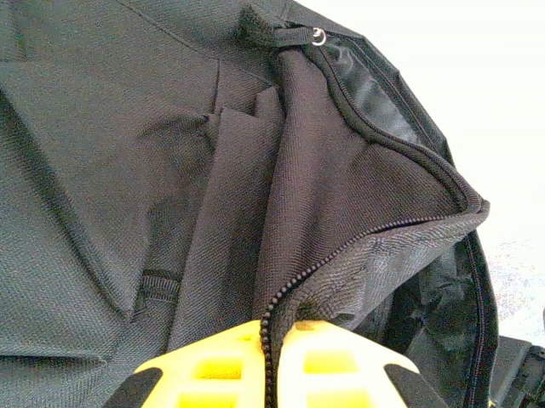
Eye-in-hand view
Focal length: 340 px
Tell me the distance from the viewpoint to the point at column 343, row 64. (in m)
0.217
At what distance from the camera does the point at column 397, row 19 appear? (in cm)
35.1
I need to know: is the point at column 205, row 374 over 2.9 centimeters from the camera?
yes
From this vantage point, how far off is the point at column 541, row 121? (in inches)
18.1
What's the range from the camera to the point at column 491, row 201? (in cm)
41.3
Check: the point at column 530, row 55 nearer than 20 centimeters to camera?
no
